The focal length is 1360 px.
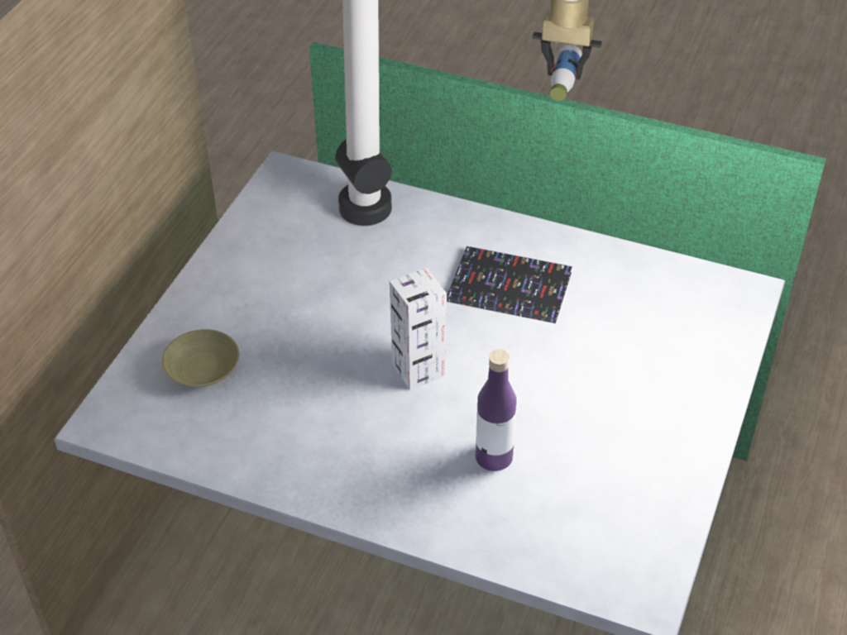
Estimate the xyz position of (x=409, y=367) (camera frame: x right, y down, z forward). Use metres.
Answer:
(-0.023, 0.081, 2.210)

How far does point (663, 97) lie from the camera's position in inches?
160.18

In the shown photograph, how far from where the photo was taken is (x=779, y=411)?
3.21 metres

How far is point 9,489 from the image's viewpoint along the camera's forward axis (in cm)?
239.4

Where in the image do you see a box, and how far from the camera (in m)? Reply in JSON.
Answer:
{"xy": [418, 328], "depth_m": 2.152}

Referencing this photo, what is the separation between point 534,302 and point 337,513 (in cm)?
54.5

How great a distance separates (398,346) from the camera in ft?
7.29

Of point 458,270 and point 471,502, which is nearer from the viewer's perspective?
point 471,502

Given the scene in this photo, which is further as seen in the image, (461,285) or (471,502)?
(461,285)

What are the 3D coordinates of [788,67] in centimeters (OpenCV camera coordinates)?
(111.6, -76.5, 417.1)

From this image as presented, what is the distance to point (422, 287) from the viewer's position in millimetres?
2138

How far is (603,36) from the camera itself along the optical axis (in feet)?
14.08

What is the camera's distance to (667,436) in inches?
85.63

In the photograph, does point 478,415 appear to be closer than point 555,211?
Yes

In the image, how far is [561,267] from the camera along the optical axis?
2.43 meters

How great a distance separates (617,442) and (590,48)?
77.1cm

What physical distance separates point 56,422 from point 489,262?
0.84 metres

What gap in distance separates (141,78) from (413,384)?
758 millimetres
